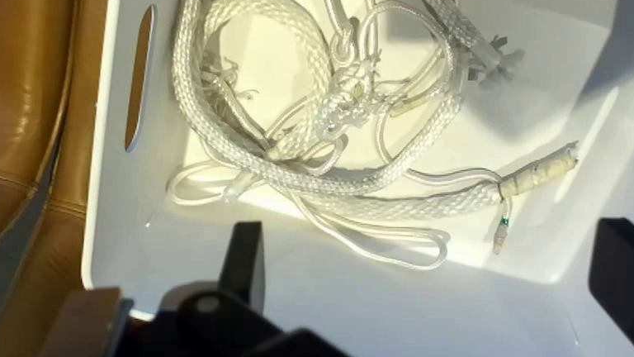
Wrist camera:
- depth order the point at column 153, row 109 vs the point at column 415, row 204 - farther: point at column 415, row 204
- Euclidean the point at column 415, row 204–the point at column 510, row 133 (m): 0.10
- depth reading for the point at column 315, row 78 (m): 0.48
- the point at column 315, row 78–the point at column 404, row 123 distance (m): 0.08
